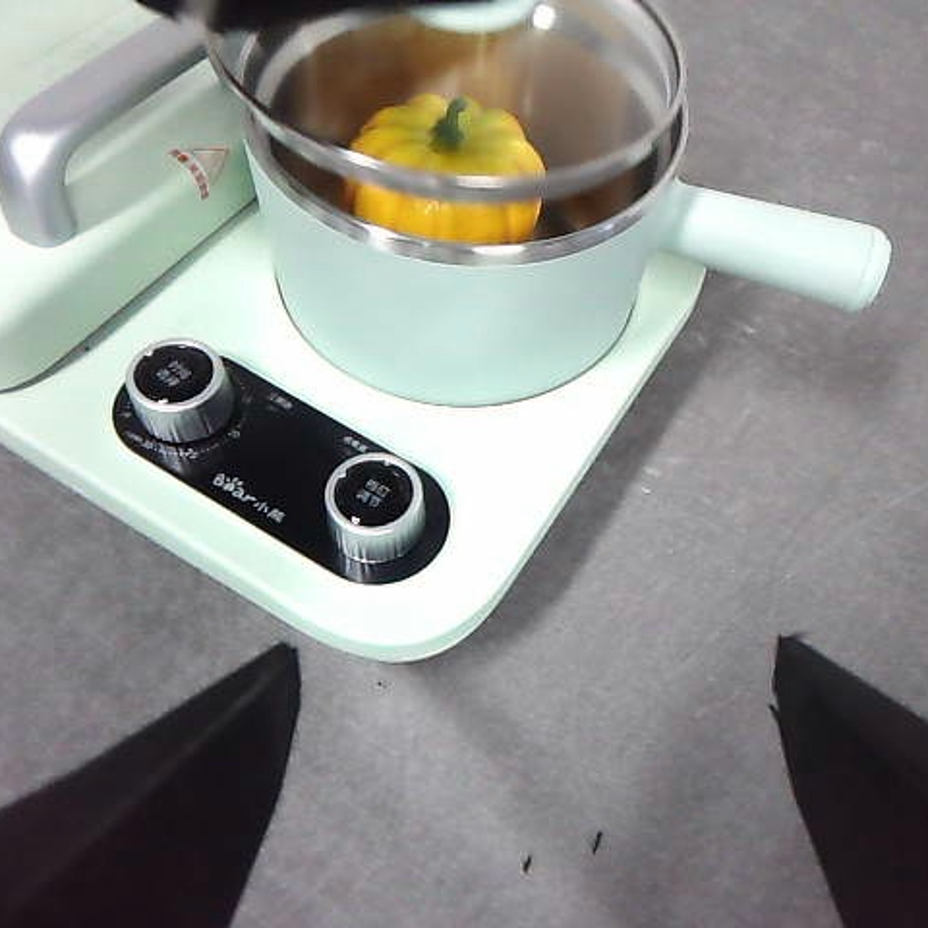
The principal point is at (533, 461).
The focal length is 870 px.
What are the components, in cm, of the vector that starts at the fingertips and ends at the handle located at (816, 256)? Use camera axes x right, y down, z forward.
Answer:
(10.1, -10.4, 19.2)
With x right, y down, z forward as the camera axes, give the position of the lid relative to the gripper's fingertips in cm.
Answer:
(-1.5, -19.6, 23.3)
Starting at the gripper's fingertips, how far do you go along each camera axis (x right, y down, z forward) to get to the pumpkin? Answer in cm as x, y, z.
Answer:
(-3.2, -15.8, 22.1)
